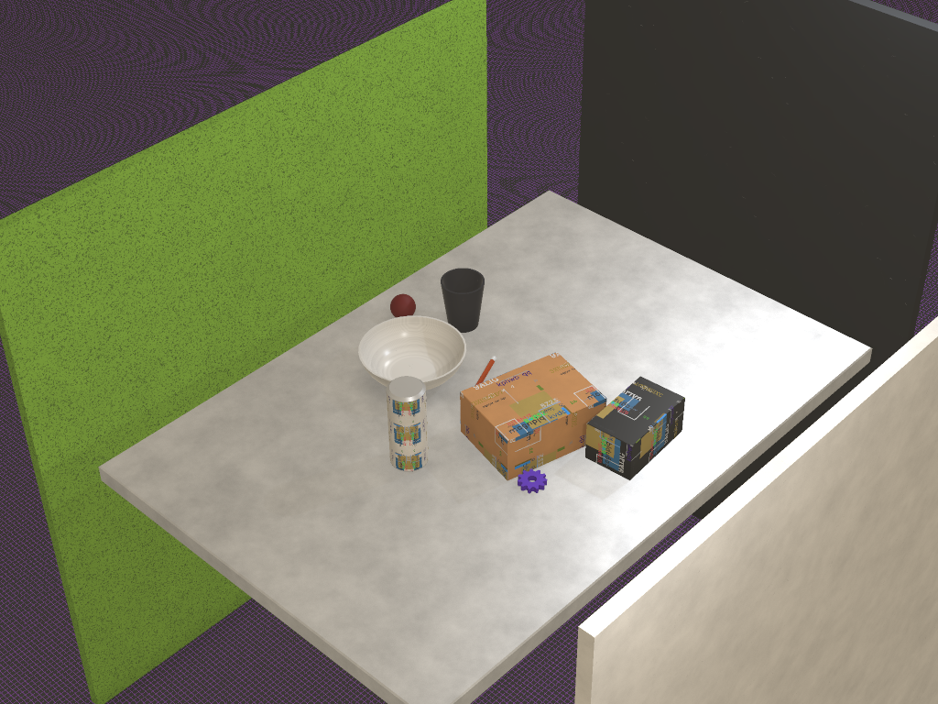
Between the cup near (463, 298) and the ball near (402, 305), the distance is 0.1 meters.
The z-distance from the camera to the cup near (463, 298) is 2.4 meters.
From the lens, the gear near (534, 485) is about 2.1 meters away.
Of the spot at pixel (511, 421) and the spot at pixel (682, 527), the one with the larger depth is the spot at pixel (682, 527).
The scene depth at the box near (529, 414) is 2.2 meters.
A string stretched from the gear near (534, 485) to the box near (529, 414) would measure 0.1 meters.
